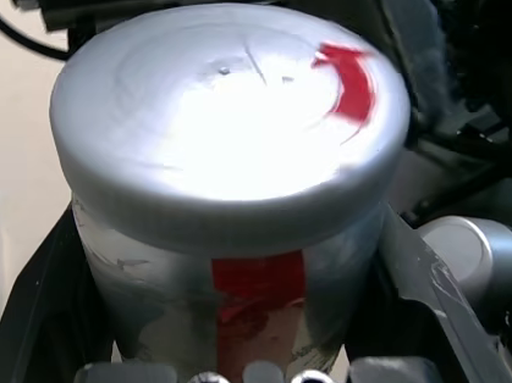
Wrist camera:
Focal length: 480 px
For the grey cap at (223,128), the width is 5.7 cm.
